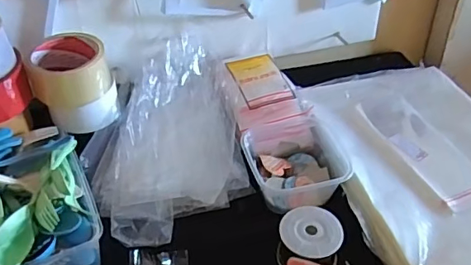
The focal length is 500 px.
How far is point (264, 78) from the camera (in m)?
0.69
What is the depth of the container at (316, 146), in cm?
63.1
